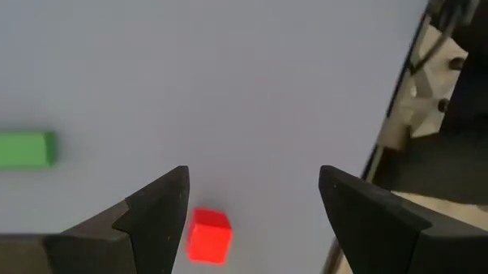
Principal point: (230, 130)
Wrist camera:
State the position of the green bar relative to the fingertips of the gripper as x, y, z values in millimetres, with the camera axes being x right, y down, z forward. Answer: (-156, -6, 63)
